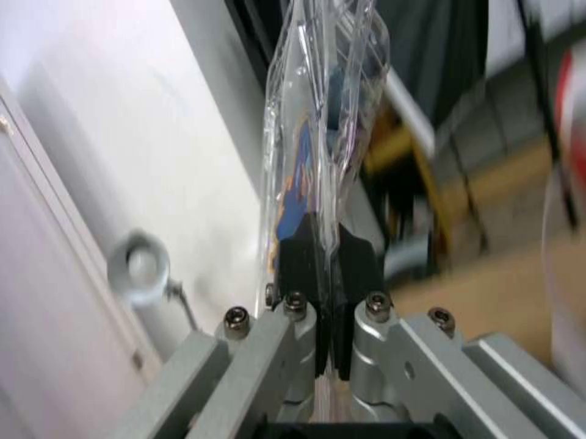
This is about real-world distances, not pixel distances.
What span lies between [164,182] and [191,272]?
254mm

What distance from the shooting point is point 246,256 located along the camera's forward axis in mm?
912

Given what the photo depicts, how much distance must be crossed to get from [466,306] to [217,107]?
64.6cm

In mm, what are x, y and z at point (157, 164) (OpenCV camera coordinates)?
(-422, -129, 917)

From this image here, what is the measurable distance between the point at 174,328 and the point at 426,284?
90.3 cm

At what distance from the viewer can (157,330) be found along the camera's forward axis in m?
1.072

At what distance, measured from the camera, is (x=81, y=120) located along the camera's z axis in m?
0.972

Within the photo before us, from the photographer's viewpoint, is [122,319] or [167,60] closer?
[167,60]

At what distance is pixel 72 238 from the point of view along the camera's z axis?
3.032 feet

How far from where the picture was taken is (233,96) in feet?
2.668

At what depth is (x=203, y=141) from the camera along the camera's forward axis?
820 millimetres

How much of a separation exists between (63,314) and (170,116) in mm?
594

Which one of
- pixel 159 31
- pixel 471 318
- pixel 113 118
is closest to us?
pixel 471 318

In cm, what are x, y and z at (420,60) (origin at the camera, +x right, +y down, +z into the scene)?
(33.6, -31.8, 78.3)

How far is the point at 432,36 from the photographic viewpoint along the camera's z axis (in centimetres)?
77.3

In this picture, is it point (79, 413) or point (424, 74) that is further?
point (79, 413)

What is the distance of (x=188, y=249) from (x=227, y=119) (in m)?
0.401

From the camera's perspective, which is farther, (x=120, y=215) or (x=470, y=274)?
(x=120, y=215)

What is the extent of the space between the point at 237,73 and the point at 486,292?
0.725 metres

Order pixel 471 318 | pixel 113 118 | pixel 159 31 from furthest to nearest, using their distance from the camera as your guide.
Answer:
pixel 113 118, pixel 159 31, pixel 471 318

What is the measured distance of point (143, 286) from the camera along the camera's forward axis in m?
0.662

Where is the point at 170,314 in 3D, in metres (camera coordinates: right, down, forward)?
(-0.462, 0.266, 1.108)

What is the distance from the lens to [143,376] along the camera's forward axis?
987 mm
